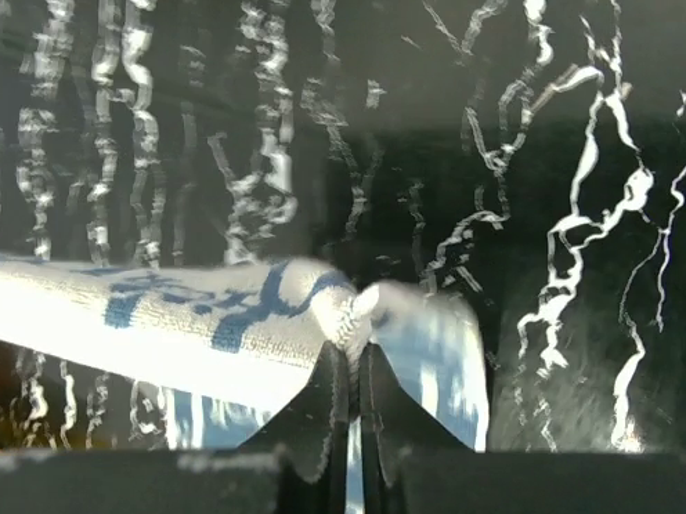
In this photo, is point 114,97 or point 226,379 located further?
point 114,97

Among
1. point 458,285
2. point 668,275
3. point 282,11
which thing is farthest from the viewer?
point 282,11

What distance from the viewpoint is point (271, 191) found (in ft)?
1.239

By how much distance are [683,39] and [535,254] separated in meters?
0.121

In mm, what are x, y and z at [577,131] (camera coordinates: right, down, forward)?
(120, -64, 275)

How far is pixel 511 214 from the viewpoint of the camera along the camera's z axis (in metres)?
0.294

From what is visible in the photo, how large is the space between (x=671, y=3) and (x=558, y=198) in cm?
10.2

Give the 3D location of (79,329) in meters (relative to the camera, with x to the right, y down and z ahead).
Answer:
(-0.091, 0.025, 0.189)

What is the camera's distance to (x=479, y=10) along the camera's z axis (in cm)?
29.9

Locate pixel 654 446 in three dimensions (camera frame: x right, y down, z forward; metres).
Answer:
(0.157, 0.095, 0.260)

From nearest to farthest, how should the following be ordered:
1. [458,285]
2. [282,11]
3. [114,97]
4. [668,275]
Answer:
[668,275] → [458,285] → [282,11] → [114,97]

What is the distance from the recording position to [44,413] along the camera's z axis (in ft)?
1.756

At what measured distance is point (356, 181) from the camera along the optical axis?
343 mm

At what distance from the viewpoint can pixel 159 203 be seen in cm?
43.6

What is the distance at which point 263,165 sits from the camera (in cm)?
38.1

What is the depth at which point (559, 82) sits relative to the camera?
27.9 cm

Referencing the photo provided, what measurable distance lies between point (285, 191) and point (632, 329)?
0.228 meters

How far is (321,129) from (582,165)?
0.533ft

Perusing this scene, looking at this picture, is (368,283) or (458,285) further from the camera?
(368,283)

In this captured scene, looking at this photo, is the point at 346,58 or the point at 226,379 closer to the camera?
the point at 226,379

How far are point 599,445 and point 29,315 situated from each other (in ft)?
0.885

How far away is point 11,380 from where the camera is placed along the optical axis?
0.562 m

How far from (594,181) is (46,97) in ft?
1.558
